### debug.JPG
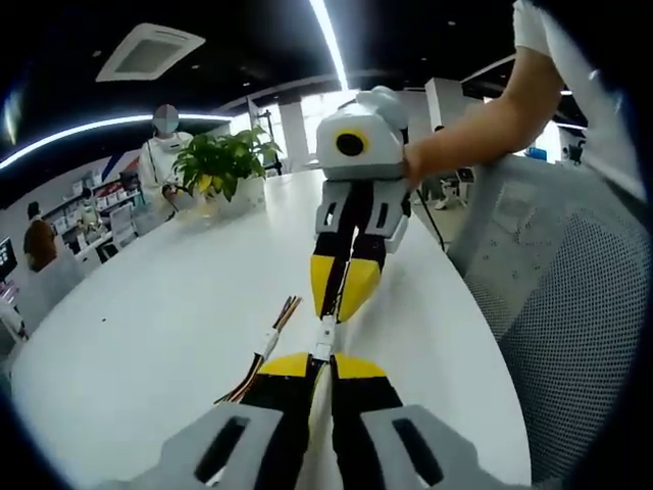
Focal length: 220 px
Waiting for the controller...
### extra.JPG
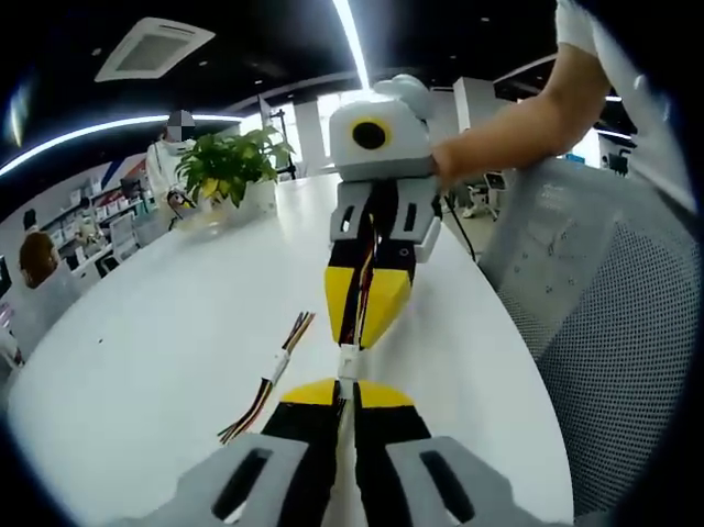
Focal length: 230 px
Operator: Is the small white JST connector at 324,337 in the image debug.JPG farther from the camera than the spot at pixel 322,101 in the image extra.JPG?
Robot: no
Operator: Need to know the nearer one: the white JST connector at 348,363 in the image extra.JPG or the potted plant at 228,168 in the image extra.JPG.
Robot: the white JST connector
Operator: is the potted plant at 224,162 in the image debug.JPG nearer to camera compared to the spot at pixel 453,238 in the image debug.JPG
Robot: no
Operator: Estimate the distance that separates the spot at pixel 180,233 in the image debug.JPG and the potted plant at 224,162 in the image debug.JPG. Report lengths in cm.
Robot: 32.2 cm
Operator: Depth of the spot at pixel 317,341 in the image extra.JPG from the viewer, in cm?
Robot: 20.9 cm
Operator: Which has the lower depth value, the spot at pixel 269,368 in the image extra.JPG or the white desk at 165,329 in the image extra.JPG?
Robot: the spot at pixel 269,368 in the image extra.JPG
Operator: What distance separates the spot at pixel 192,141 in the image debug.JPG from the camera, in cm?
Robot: 59.9 cm
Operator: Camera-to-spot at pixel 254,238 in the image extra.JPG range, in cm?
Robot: 51.4 cm
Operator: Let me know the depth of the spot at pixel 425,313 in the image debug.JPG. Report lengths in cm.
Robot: 20.0 cm
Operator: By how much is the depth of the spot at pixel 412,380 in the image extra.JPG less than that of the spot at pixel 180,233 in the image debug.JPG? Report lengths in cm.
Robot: 52.0 cm
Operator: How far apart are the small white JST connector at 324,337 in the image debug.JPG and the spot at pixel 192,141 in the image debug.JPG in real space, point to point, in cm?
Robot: 81.5 cm
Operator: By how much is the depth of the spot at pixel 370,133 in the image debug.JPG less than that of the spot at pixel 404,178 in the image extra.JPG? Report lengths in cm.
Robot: 2.2 cm
